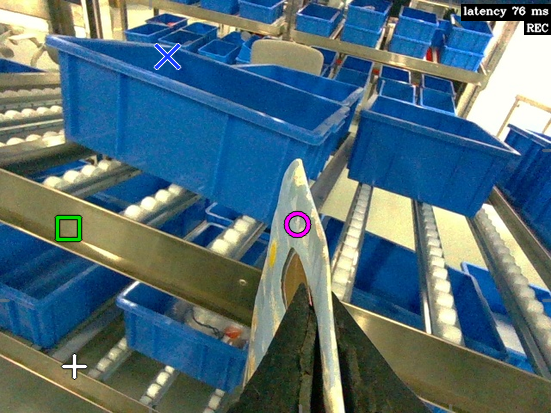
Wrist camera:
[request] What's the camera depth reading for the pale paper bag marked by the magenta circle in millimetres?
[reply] Approximately 113 mm.
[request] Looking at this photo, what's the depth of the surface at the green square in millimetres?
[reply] Approximately 490 mm.
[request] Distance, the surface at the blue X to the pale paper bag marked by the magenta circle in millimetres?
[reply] Approximately 864 mm.
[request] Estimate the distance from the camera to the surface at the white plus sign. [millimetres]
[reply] Approximately 888 mm.
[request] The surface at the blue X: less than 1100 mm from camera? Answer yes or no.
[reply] Yes.
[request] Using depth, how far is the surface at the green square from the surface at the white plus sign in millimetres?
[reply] Approximately 598 mm.
